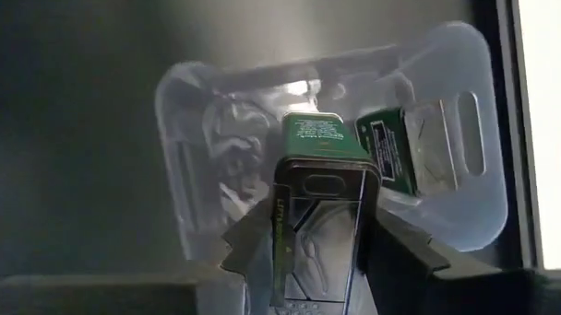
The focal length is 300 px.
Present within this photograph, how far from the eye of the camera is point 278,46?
251 mm

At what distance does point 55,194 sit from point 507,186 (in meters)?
0.384

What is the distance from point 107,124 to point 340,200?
23.1 cm

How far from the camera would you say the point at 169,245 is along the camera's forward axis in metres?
0.250

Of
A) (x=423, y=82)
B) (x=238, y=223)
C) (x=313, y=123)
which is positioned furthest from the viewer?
(x=423, y=82)

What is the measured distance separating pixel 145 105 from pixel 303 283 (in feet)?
0.697

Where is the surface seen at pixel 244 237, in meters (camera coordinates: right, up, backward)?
(-0.009, -0.020, -0.076)

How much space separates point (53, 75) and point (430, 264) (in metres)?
0.295

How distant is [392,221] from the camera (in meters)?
0.084

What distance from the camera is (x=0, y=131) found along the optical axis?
244 millimetres

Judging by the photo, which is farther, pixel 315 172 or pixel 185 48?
pixel 185 48

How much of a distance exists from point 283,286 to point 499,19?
285 mm

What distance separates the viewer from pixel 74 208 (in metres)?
0.247

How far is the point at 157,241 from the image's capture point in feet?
0.819

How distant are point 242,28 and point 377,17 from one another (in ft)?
0.378

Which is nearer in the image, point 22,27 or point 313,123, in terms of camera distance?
point 313,123

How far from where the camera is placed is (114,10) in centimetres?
24.6

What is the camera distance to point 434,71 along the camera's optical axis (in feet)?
0.676

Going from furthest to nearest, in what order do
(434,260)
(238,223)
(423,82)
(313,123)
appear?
(423,82), (313,123), (238,223), (434,260)

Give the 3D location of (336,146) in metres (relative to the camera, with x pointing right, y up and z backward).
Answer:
(0.017, 0.003, -0.091)

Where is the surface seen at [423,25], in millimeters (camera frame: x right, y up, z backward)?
(123, 114, -255)

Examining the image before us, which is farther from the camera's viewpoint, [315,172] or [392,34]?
[392,34]

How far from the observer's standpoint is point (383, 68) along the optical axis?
0.248 meters
